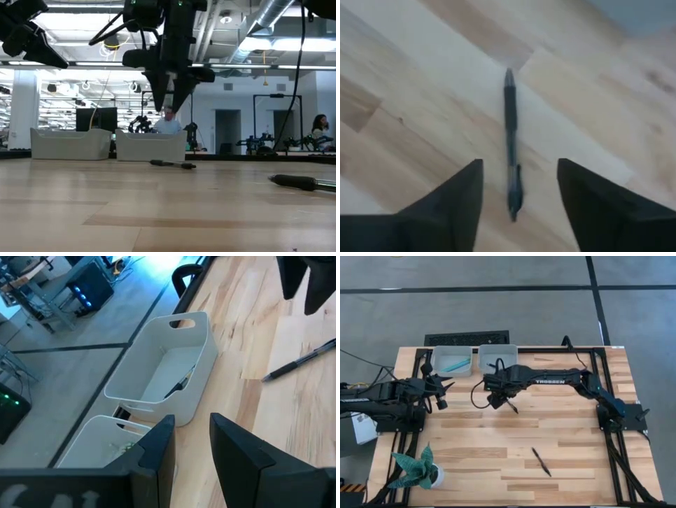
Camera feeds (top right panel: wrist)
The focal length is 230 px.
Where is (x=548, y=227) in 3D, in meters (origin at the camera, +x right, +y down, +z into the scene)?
(0.039, 0.099, 0.223)

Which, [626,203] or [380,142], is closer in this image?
[626,203]

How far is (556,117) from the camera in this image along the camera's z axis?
21.7 cm

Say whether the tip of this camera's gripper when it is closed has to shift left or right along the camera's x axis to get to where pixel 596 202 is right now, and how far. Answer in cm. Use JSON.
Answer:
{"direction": "right", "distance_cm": 2.1}

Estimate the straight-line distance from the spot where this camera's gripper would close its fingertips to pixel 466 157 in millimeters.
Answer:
115

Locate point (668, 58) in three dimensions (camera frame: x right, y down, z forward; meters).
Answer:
(0.152, -0.064, 0.220)

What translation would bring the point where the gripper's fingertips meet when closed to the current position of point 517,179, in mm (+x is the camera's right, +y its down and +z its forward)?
(3, 32, 109)

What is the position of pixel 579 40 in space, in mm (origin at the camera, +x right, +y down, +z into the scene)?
(67, -80, 214)

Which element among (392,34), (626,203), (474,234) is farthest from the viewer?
(392,34)

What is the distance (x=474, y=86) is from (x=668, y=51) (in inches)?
7.32

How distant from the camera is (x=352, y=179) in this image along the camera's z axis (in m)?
0.209

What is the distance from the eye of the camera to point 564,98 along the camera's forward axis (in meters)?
0.216

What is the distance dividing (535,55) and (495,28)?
0.144 ft

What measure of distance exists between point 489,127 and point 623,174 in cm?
13.8

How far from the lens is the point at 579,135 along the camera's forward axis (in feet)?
0.719

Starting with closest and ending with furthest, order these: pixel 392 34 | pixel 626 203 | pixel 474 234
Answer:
pixel 626 203
pixel 474 234
pixel 392 34

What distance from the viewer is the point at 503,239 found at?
0.221 m

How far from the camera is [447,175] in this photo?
21.4cm

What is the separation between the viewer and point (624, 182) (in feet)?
0.737

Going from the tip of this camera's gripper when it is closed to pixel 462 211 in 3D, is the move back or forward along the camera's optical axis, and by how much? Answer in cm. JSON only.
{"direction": "back", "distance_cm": 4.1}

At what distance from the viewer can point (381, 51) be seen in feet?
0.667

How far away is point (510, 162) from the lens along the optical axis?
0.216m

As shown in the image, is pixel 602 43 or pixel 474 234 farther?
pixel 602 43

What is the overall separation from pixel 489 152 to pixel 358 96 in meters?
0.132

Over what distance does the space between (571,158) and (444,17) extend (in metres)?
0.178

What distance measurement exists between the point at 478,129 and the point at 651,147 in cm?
16.8
